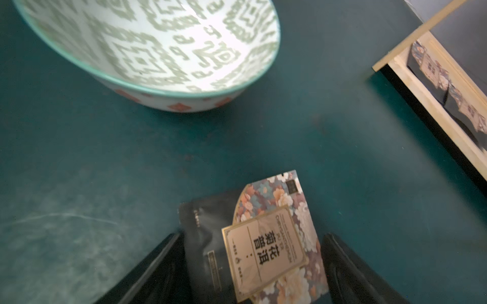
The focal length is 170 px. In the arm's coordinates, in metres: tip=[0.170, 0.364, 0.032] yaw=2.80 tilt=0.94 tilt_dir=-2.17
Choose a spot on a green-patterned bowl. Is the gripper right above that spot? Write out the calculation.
Green-patterned bowl: pixel (178, 54)
Where the gripper would land: (242, 243)
Error right in the image ≈ -0.059 m
Error up in the image ≈ 0.125 m
Image right, in the arm's axes = (cos(yaw), sin(yaw)) = (cos(2.80), sin(2.80)) = (-0.942, 0.335)
Image up, in the arm's axes = (-sin(yaw), cos(yaw)) = (-0.335, -0.942)
Move = error right × image right + error up × image up = -0.059 × (-0.942, 0.335) + 0.125 × (-0.335, -0.942) = (0.014, -0.138) m
Target = tip + move = (0.170, 0.364) + (0.014, -0.138) = (0.184, 0.226) m
Length of the move = √(0.014² + (-0.138)²) = 0.139 m
Lined up (within 0.02 m)? 0.139 ≥ 0.02, so no
